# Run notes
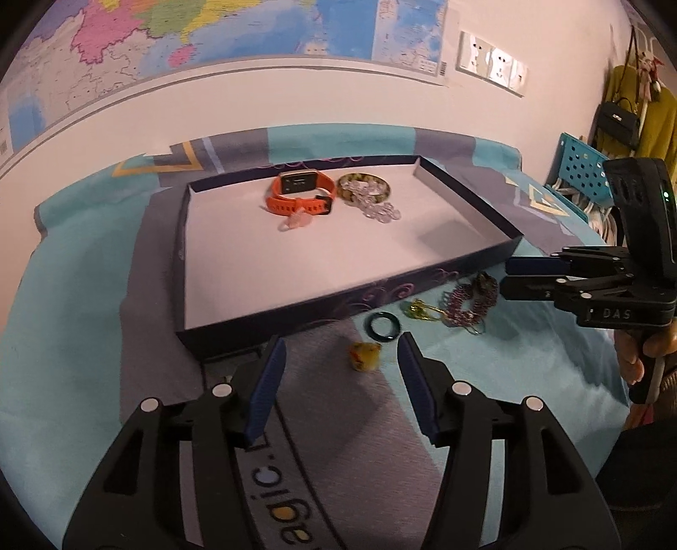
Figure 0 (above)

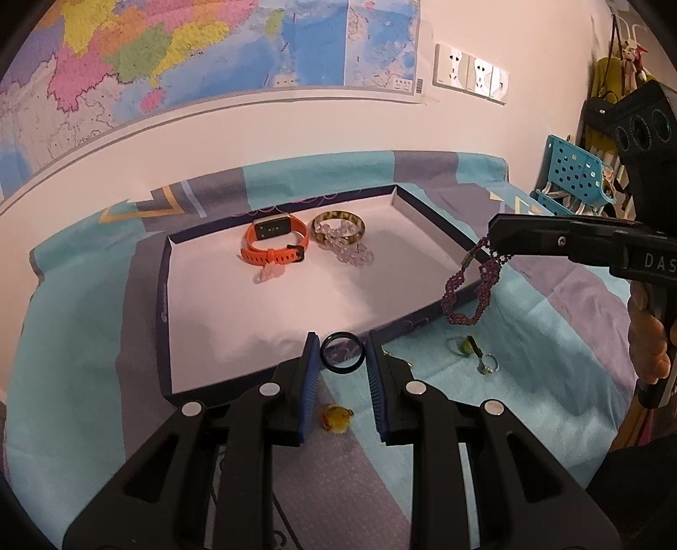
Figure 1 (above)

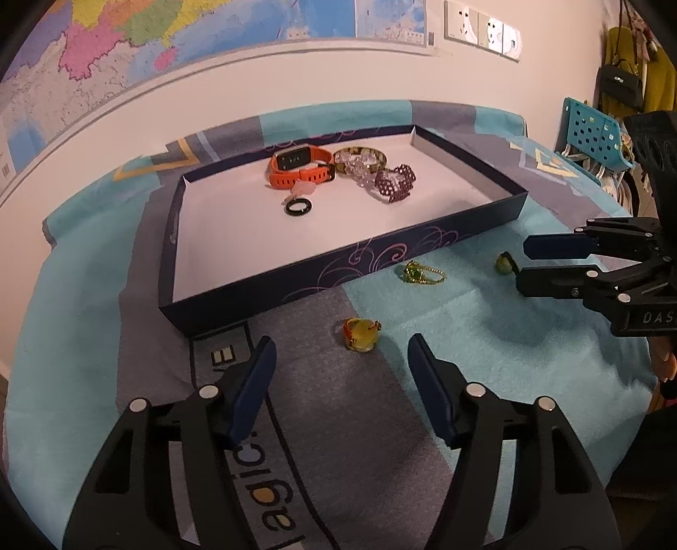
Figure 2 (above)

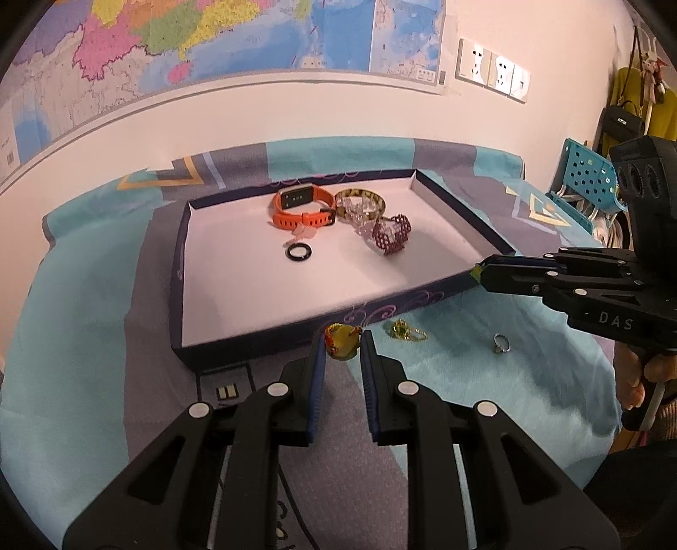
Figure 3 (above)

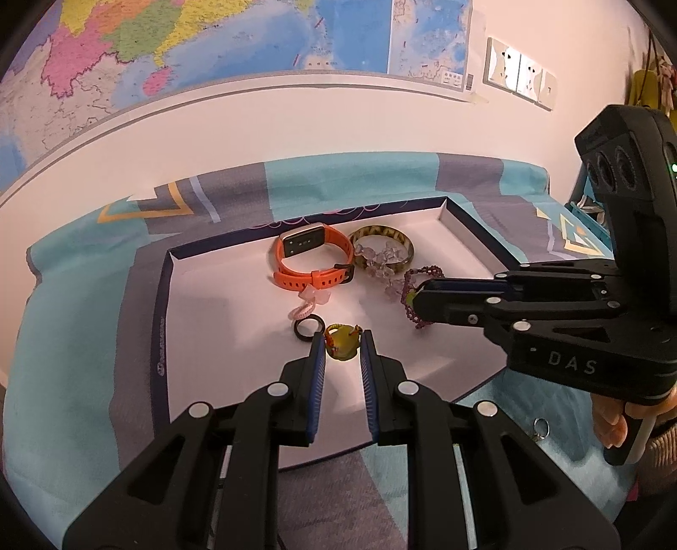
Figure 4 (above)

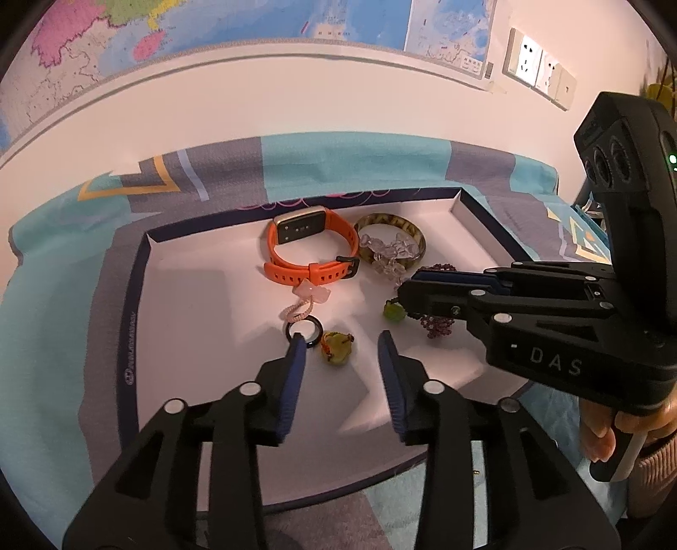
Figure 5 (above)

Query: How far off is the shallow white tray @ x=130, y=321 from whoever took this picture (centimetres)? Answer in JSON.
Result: {"value_cm": 11.5}
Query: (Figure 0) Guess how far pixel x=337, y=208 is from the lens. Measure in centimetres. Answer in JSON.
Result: {"value_cm": 25.8}
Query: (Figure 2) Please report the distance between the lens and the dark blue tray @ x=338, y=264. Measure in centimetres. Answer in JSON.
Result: {"value_cm": 14.7}
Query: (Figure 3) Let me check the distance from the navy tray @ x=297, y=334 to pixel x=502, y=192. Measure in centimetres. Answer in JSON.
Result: {"value_cm": 43.4}
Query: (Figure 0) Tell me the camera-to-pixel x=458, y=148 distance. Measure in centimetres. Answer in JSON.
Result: {"value_cm": 45.1}
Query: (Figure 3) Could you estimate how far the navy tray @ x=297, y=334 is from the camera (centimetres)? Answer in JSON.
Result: {"value_cm": 15.8}
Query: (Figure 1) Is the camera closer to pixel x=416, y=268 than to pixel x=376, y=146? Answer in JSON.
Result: {"value": true}
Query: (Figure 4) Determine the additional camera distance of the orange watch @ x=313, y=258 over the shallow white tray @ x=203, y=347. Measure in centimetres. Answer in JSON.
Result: {"value_cm": 7.0}
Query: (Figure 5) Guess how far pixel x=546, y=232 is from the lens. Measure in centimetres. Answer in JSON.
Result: {"value_cm": 27.2}
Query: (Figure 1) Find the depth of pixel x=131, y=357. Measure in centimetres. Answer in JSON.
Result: {"value_cm": 15.9}
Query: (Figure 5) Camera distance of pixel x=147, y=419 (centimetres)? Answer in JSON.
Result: {"value_cm": 9.2}
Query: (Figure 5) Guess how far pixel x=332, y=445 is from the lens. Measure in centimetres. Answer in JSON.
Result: {"value_cm": 11.1}
